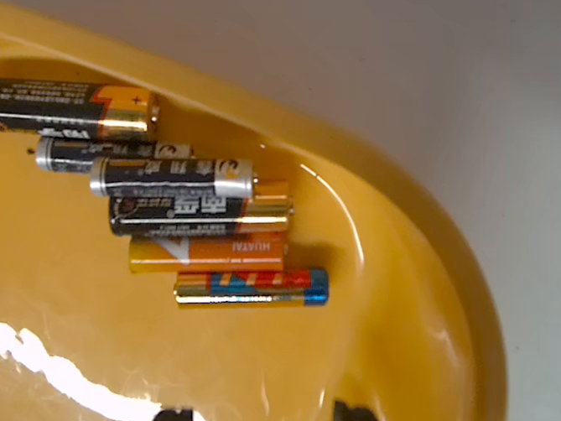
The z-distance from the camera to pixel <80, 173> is 0.159 meters.
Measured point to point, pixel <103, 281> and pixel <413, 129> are 0.099 meters apart.
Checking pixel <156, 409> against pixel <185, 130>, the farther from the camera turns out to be pixel <156, 409>.
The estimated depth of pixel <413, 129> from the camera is 0.161 meters.
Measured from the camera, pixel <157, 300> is 0.170 meters away.
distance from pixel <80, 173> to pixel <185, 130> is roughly 0.035 meters
